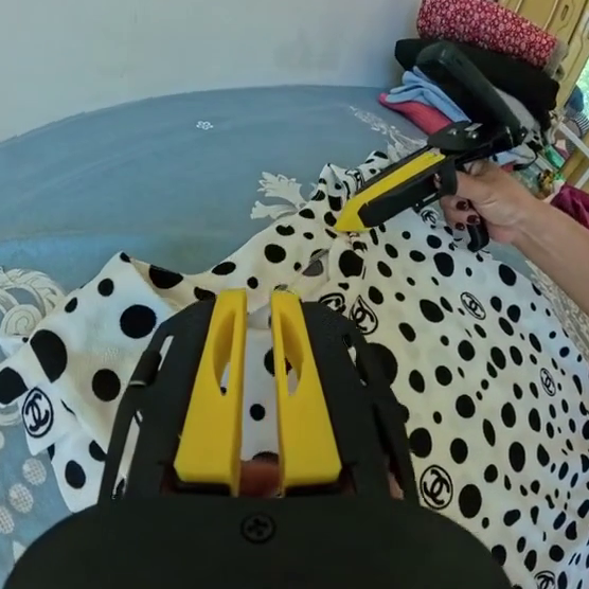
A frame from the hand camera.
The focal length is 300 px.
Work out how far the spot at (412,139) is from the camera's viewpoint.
59.4 cm
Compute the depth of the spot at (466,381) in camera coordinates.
25.9 cm
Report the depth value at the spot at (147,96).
40.3 cm
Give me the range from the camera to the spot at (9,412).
13.6 cm
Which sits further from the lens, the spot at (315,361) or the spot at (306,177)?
the spot at (306,177)
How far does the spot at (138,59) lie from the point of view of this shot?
34.6 cm
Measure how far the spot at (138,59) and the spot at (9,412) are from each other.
51.2 cm
